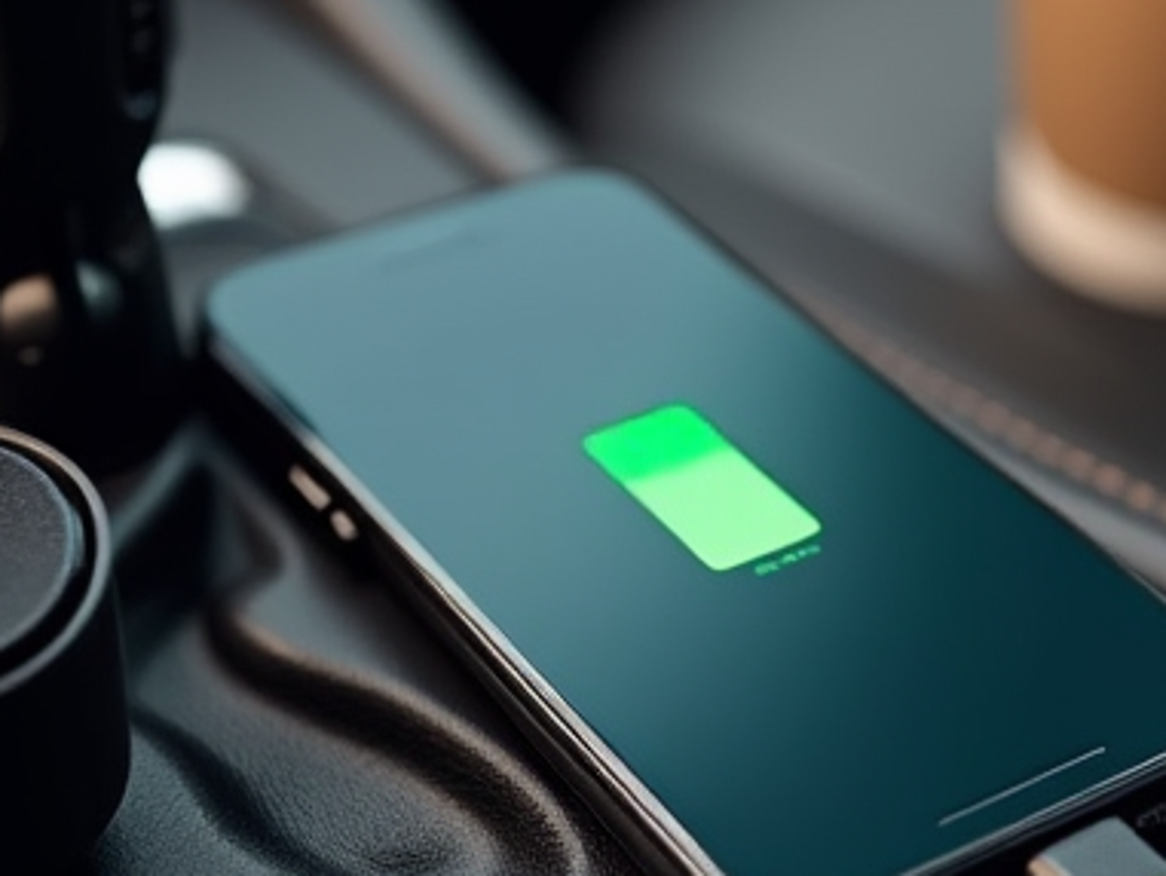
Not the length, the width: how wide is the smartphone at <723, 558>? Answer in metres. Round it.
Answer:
0.06 metres
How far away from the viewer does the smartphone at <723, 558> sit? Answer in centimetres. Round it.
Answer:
47 centimetres
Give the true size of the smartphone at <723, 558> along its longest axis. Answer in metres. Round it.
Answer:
0.13 metres
